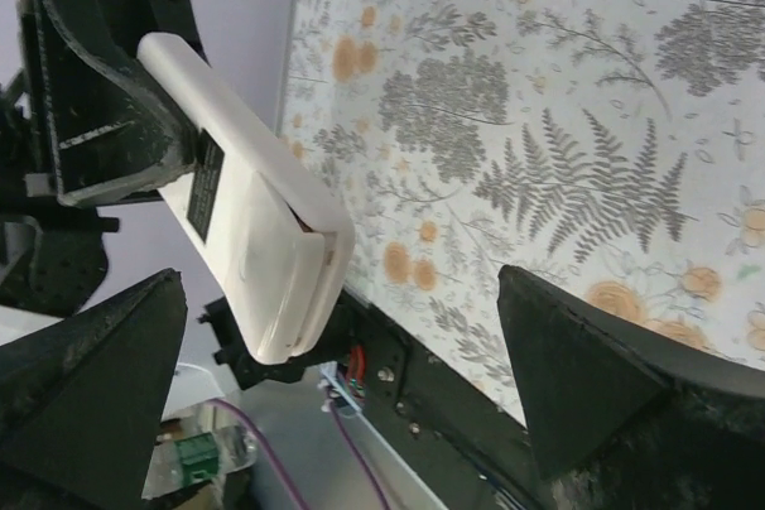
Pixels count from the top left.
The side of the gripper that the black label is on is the left.
